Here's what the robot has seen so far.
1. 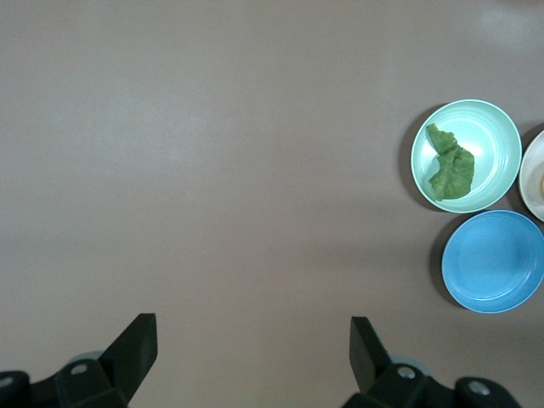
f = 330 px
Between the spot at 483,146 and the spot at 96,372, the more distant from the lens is the spot at 483,146.
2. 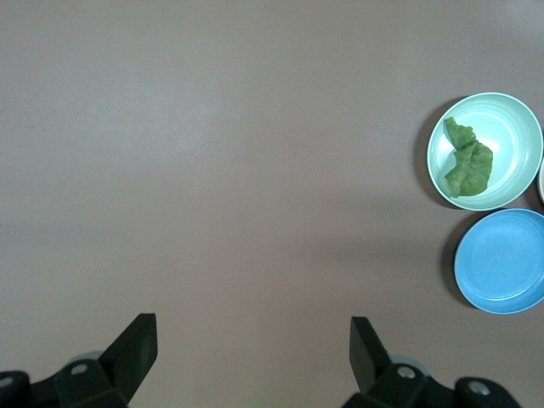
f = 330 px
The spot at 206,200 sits 22.9 inches from the camera.
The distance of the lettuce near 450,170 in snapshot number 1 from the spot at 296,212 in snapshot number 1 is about 11.1 inches.
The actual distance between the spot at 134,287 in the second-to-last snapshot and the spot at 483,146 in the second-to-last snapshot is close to 27.2 inches.
